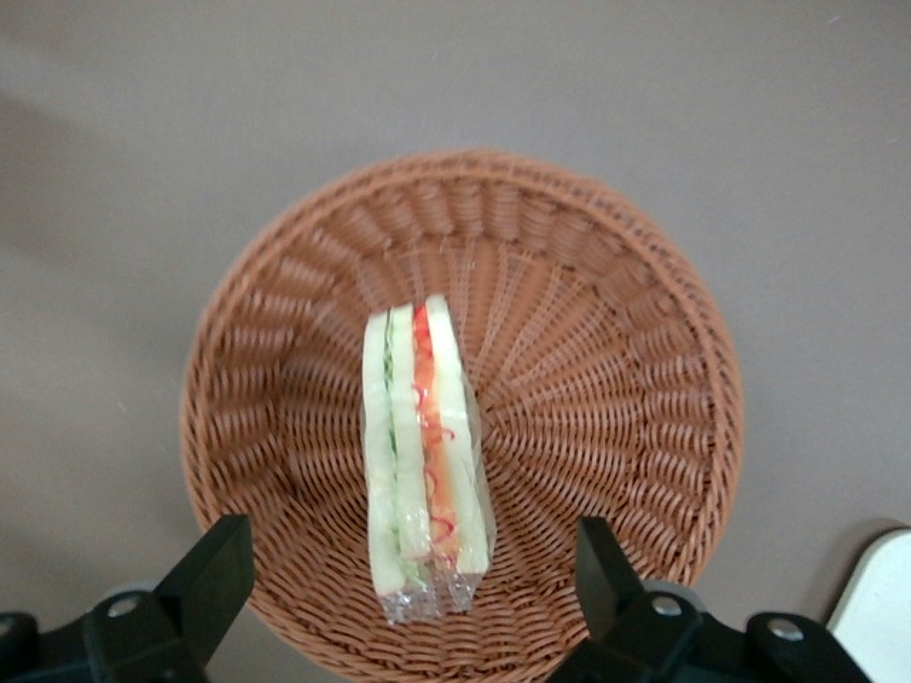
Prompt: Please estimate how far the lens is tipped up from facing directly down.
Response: about 4°

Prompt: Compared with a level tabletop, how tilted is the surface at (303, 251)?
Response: about 62°

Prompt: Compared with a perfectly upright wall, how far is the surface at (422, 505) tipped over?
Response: about 57°

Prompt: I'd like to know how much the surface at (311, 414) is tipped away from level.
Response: about 1°

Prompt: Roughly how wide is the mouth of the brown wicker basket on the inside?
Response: about 26.7 centimeters

